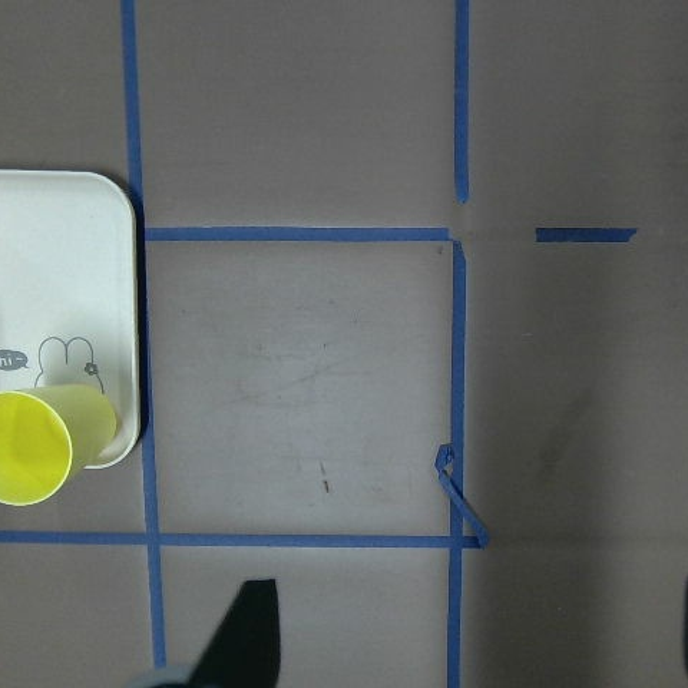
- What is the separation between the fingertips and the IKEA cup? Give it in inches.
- About 17.4 in straight-line.
